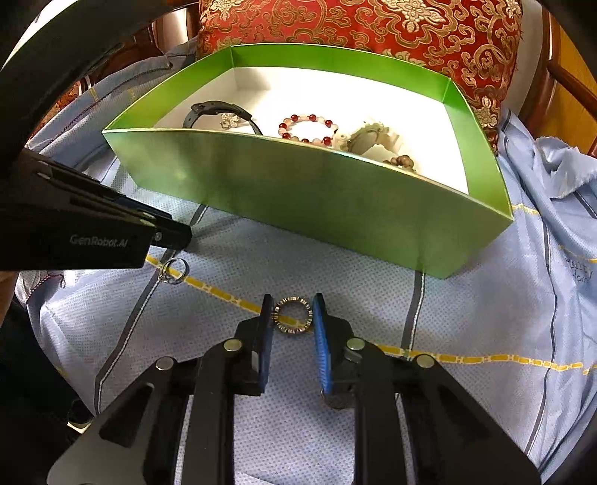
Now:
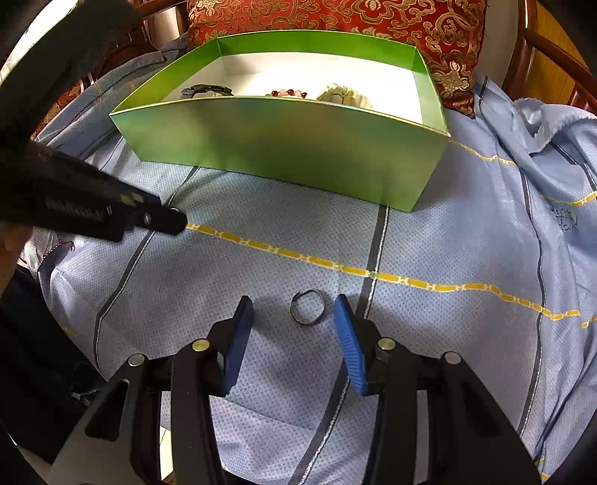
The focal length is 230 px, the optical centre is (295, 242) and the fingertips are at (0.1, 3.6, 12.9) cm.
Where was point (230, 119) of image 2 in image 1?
[246, 160]
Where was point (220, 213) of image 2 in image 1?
[236, 273]
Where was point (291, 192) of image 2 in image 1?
[315, 251]
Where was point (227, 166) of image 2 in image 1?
[240, 210]
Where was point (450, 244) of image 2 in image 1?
[481, 313]
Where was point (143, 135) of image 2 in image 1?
[141, 160]
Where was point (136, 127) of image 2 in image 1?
[133, 150]
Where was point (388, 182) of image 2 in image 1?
[426, 247]
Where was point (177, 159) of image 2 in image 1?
[180, 192]
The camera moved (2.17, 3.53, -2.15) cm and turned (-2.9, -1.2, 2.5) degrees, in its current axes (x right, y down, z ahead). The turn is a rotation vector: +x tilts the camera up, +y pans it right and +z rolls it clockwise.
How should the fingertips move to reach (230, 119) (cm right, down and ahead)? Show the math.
Match in image 1: (246, 160)
Lens distortion: too large to triangulate
Depth by eye ≈ 12.5 cm
Right of the camera ≈ -4.1 cm
Down from the camera ≈ -7.7 cm
Offset = (right, down, depth) − fingertips = (-4.1, -7.7, 12.5) − (0.1, 3.6, 12.9) = (-4.2, -11.3, -0.4) cm
Would the fingertips close on that exact spot? no
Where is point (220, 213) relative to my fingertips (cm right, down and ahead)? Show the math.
Match in image 1: (236, 273)
Lens distortion: small
With the camera's turn undone = (236, 273) rotated by (2.9, 1.2, -2.5) degrees = (243, 264)
Disparity in y = 264 − 213 = 51 px
Pixels from centre = 264 − 242 = 22 px
Depth = (focal length × move down − pixels from centre × move ahead) / disparity = (230 × 3.53 − 22 × (-2.15)) / 51 = (811.9 − (-47.3)) / 51 = 859.2 / 51 = 16.8 cm
Right of the camera ≈ -5.7 cm
Down from the camera ≈ -2.3 cm
Offset = (right, down, depth) − fingertips = (-5.7, -2.3, 16.8) − (0.1, 3.6, 12.9) = (-5.8, -5.9, 3.9) cm
Would the fingertips close on that exact spot? no
